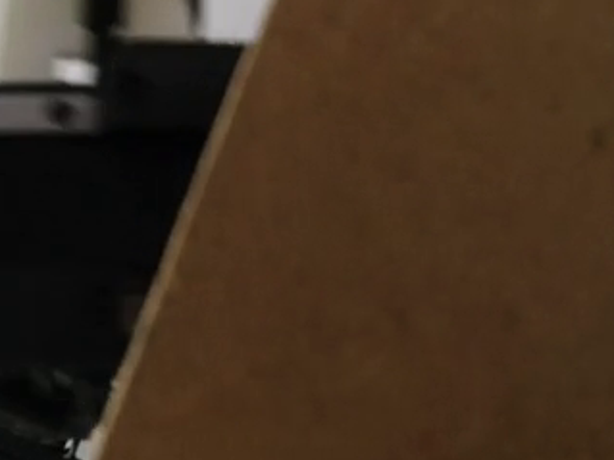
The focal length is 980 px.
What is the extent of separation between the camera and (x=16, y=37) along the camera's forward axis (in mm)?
222

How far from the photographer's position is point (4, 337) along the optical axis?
179mm

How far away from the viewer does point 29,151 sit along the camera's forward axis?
0.196 metres

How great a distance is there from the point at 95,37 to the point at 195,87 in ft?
0.102

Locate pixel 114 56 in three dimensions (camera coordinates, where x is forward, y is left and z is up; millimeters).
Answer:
(199, 39, 36)

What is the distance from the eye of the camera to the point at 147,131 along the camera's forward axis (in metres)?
0.199

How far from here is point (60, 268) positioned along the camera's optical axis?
0.185 metres

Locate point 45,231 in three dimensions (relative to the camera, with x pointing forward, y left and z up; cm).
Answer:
(18.9, 5.2, 0.0)

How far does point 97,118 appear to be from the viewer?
0.198 meters

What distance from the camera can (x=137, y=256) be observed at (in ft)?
0.635

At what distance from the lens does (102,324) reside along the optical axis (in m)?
0.185

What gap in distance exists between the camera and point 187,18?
23.8 cm

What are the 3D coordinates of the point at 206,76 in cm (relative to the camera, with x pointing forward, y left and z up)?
(20.1, 2.0, 3.2)
